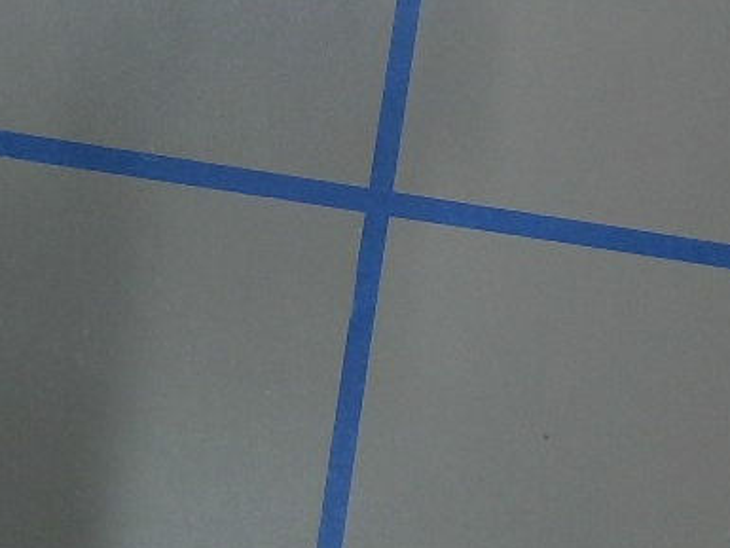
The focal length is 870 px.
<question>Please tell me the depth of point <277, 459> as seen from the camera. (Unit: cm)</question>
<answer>35.1 centimeters from the camera.</answer>
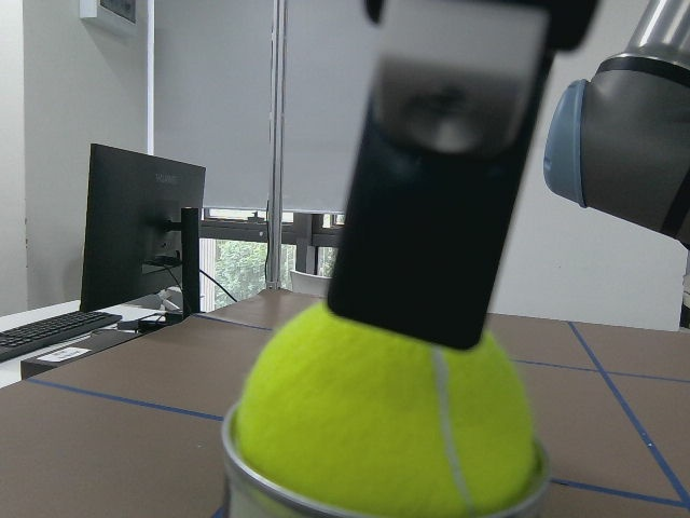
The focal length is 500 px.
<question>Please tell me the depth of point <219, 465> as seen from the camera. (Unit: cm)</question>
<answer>49.7 centimeters from the camera.</answer>
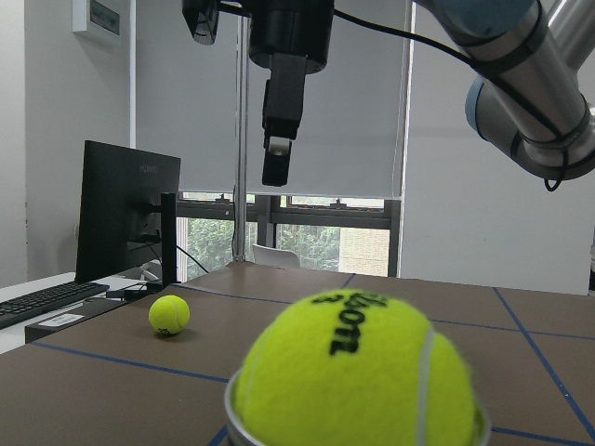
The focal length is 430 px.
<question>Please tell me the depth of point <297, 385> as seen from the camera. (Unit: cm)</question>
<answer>13.3 centimeters from the camera.</answer>
